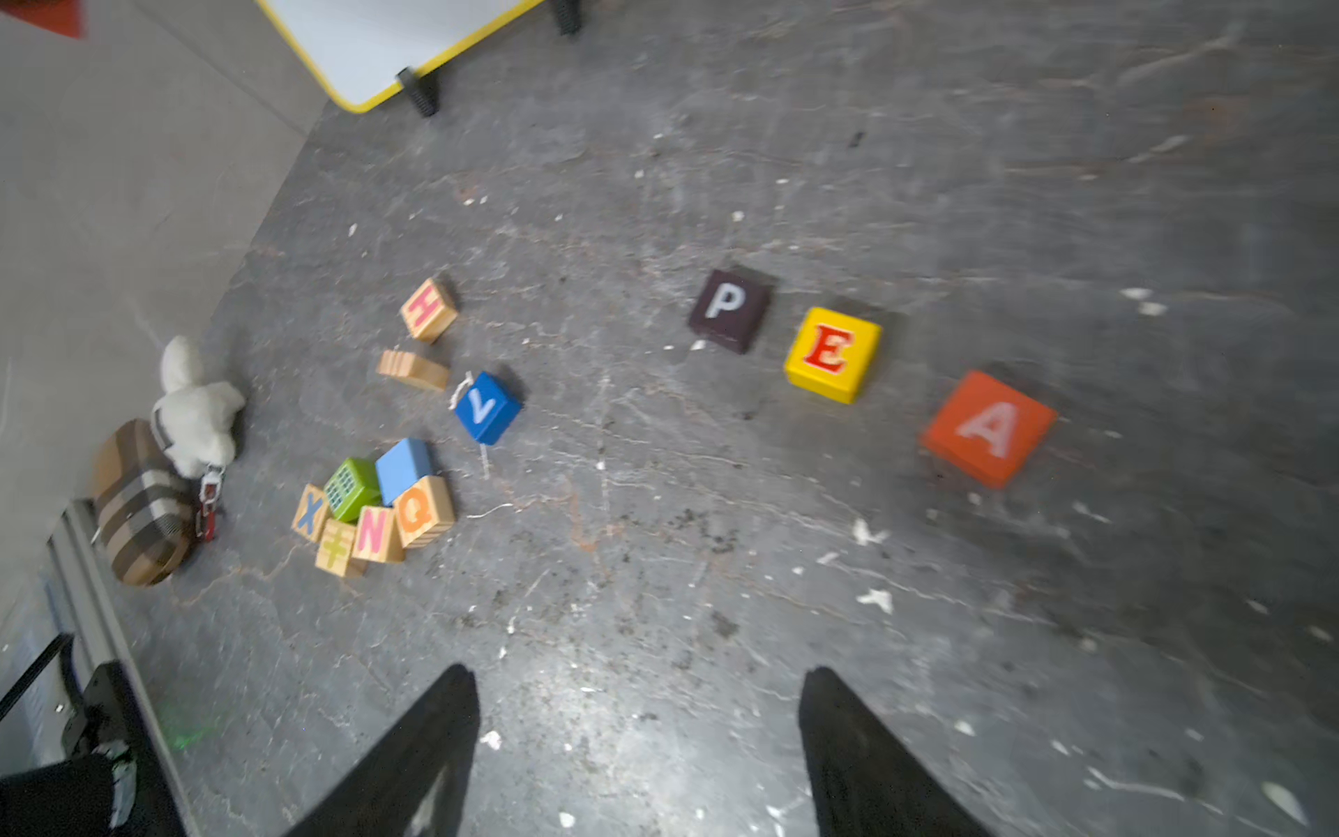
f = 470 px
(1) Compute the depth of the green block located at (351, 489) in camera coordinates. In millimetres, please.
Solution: Close to 296 mm.
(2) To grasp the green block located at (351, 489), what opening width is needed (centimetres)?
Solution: Probably around 3.6 cm.
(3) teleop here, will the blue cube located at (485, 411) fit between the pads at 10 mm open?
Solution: No.
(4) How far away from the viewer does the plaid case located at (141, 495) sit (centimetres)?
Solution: 37.5 cm.
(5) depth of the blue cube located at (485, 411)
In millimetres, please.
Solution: About 271 mm from the camera.
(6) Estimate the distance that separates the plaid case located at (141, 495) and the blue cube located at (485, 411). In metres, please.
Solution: They're about 0.333 m apart.
